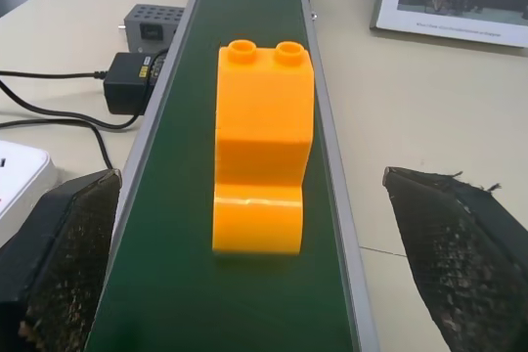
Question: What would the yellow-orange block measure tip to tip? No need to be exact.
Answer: I'd guess 7 centimetres.

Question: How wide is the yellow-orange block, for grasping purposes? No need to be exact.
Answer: I'd put it at 3 centimetres.

